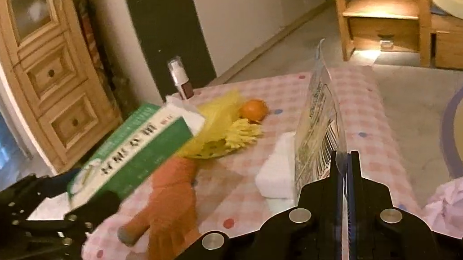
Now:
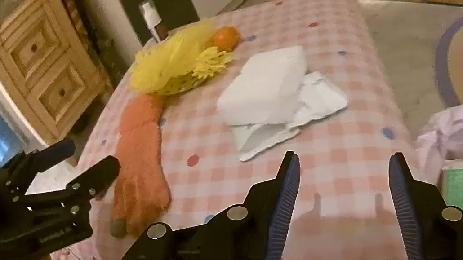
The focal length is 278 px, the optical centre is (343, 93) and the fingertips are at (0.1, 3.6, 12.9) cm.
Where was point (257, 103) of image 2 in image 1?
[292, 182]
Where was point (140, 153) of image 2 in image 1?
[176, 210]
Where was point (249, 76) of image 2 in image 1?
[283, 155]
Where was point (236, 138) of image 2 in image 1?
[270, 209]
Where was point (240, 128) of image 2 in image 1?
[275, 200]
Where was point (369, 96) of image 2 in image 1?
[386, 177]
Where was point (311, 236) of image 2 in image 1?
out of view
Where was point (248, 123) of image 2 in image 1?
[282, 197]
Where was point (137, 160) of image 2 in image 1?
[173, 216]
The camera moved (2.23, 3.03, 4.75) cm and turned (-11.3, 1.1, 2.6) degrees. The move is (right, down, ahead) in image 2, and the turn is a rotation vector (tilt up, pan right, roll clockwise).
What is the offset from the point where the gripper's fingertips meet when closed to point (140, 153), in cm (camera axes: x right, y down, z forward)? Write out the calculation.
Match in image 1: (176, 210)
Lens distortion: too large to triangulate
Depth ~ 24.8 cm
Right of the camera ~ -23.2 cm
Down from the camera ~ 6.8 cm
From the fingertips = (right, down, depth) - fingertips = (-23.2, 6.8, 24.8) - (0.1, 3.6, 12.9) = (-23.3, 3.2, 11.9) cm
Between the fingers? no
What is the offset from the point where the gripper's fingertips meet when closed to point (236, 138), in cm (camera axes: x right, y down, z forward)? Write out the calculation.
Match in image 1: (270, 209)
Lens distortion: noticeable, but triangulation still works here
Corrected for the turn = (270, 209) rotated by (11.3, -1.1, -2.6) degrees = (273, 152)
Shift in x = 273 - 236 = 37 px
Pixels from centre = 273 - 343 = -70 px
Depth = (focal length * move right - pixels from centre * move ahead) / shift = (278 * 2.23 - (-70) * 4.75) / 37 = (619.94 - (-332.5)) / 37 = 952.44 / 37 = 25.7 cm
Right of the camera ~ -10.6 cm
Down from the camera ~ 4.5 cm
From the fingertips = (right, down, depth) - fingertips = (-10.6, 4.5, 25.7) - (0.1, 3.6, 12.9) = (-10.7, 0.9, 12.8) cm
Between the fingers? no
